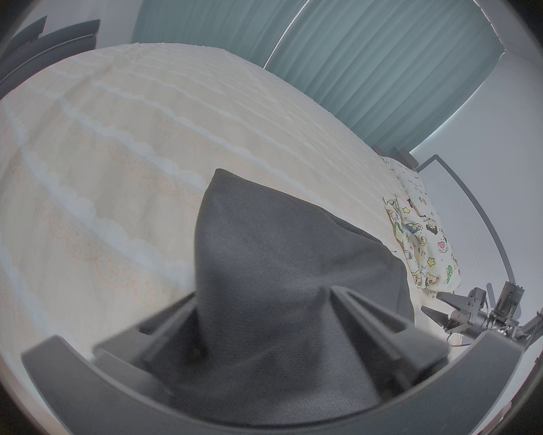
**Question:** What is the distance between the camera and the spot at pixel <242, 85> in centimetres? Leave out the unit.
**Answer:** 33

**Question:** Is the distance from the camera to the spot at pixel <163, 295> smaller than the distance from the camera to the spot at pixel <328, 123>? Write 1 for yes and 0 for no.
**Answer:** 1

**Question:** checking depth order, the spot at pixel <307, 86> or the spot at pixel <182, 91> nearer the camera?
**Answer:** spot at pixel <182, 91>

**Question:** what is distance of the spot at pixel <296, 182> to the camera
In centimetres, please. Leave out the unit.
**Answer:** 21

